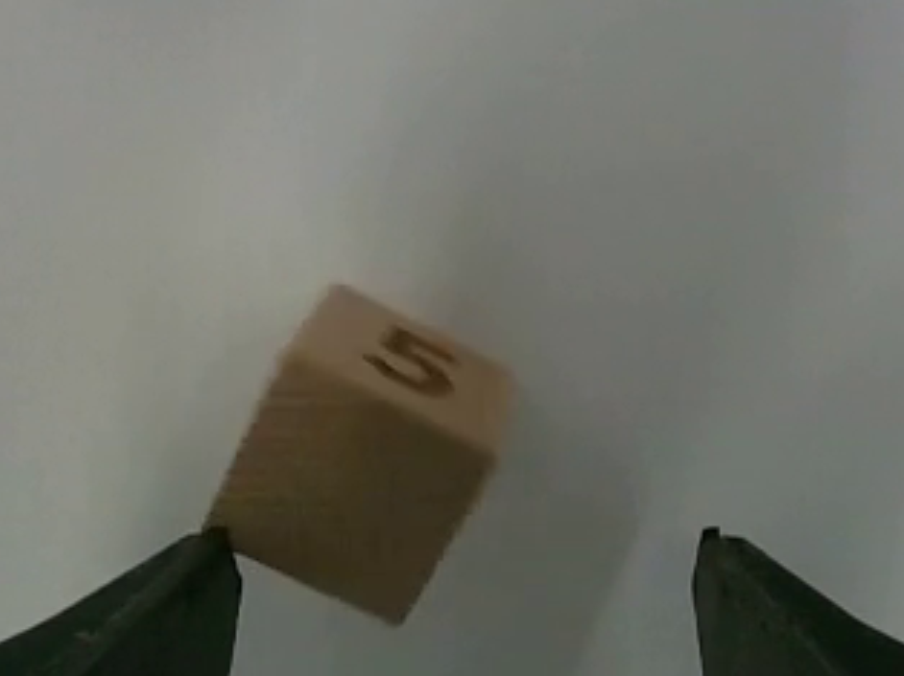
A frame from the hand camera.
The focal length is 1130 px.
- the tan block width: 2.9 centimeters
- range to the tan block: 14.0 centimeters
